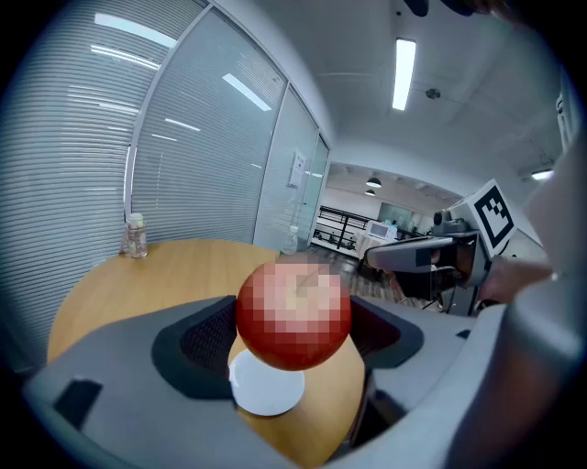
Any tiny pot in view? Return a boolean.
False
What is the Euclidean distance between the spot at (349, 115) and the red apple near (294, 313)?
Approx. 4.10m.
